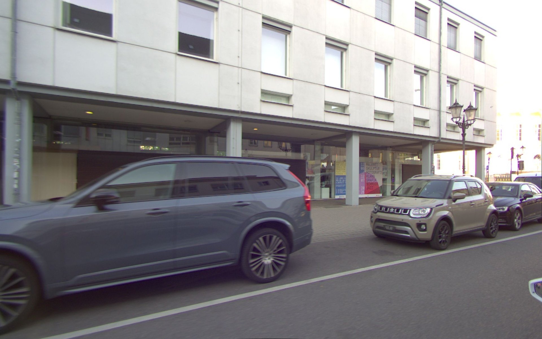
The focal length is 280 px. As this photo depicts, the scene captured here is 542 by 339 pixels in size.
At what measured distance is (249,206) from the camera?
3.87m

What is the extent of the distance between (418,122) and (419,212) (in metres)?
12.5

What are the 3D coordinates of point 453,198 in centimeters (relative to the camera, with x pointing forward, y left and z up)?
(634, -413, -58)

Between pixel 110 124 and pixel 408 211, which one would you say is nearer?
pixel 408 211

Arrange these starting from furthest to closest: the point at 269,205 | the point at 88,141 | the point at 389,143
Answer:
the point at 389,143
the point at 88,141
the point at 269,205

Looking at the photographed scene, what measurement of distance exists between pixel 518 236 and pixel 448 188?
2.03 m

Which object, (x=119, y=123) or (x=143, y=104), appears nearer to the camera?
(x=143, y=104)

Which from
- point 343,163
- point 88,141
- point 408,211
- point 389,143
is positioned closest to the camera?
point 408,211

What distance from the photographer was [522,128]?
45366 mm

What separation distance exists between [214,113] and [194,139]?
206 inches

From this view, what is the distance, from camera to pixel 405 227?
5.96 meters

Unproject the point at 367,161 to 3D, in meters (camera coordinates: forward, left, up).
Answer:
(18.20, -6.20, 0.62)

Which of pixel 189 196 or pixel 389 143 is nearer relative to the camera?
pixel 189 196

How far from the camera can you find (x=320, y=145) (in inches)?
806

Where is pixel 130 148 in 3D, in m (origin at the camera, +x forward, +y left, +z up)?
(11.83, 6.07, 0.93)

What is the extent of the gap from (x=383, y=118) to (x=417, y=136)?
126 inches

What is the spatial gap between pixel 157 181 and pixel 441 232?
5.84m

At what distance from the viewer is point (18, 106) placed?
7.55 meters

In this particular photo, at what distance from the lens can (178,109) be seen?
9589mm

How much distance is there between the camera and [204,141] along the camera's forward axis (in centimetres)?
1326

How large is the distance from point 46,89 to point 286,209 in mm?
7761

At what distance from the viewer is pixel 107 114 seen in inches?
400

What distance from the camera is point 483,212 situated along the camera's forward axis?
7.04 metres
